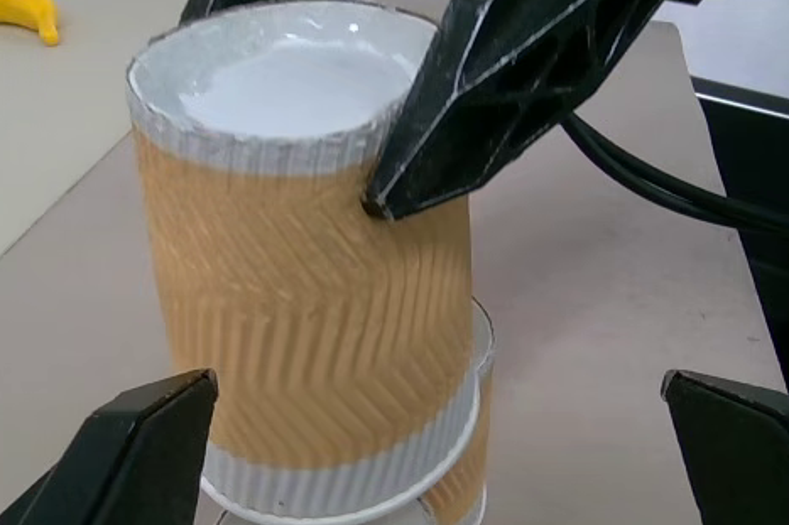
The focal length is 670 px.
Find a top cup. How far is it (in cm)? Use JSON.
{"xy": [326, 314], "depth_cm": 10.7}
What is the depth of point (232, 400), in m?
0.120
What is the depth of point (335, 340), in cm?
10.9
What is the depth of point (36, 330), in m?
0.293
